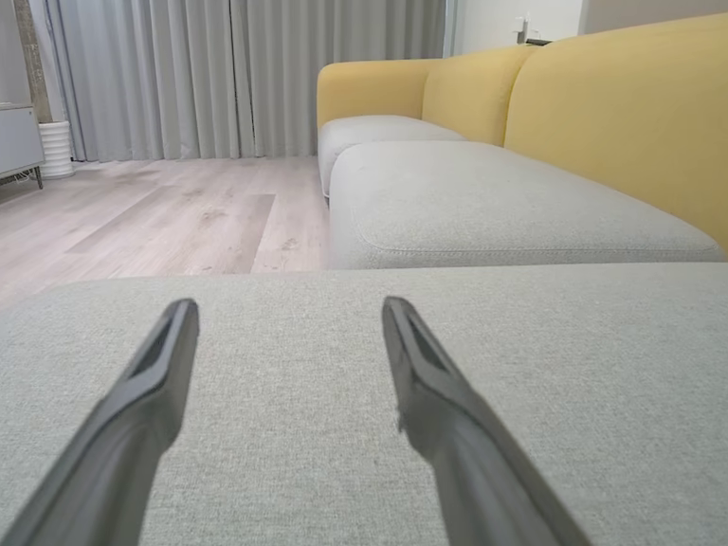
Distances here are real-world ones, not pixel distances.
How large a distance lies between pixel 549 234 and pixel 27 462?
67.8cm

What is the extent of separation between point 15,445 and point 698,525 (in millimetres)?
341

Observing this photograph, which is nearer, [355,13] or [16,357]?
[16,357]

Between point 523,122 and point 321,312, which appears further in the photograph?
point 523,122

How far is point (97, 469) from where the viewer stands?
0.188 feet

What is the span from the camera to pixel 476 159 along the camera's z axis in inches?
45.66

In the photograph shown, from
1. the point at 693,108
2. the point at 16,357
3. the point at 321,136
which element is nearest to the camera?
the point at 16,357

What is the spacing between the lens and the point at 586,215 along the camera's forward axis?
29.86 inches

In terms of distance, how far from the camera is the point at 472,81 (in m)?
1.968

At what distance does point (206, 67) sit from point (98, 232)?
2143mm

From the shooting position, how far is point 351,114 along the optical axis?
284.7 centimetres

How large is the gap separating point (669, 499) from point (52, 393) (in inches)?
13.56

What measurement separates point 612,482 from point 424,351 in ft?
0.654

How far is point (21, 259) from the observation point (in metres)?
1.462

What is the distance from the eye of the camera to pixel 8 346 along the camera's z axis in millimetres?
329

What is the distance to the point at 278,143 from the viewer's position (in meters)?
3.633

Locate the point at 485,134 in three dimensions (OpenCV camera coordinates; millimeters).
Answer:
(446, -520, 1816)

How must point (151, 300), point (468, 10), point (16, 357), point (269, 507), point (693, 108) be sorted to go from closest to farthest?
point (269, 507)
point (16, 357)
point (151, 300)
point (693, 108)
point (468, 10)

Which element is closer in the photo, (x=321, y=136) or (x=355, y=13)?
(x=321, y=136)

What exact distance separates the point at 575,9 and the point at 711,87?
46.57 inches

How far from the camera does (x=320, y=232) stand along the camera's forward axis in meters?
1.818

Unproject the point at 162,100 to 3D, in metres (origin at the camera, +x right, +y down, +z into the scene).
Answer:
(-1.567, -1.363, 3.407)

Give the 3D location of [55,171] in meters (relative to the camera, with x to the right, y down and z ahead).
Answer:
(-2.043, -0.685, 2.774)
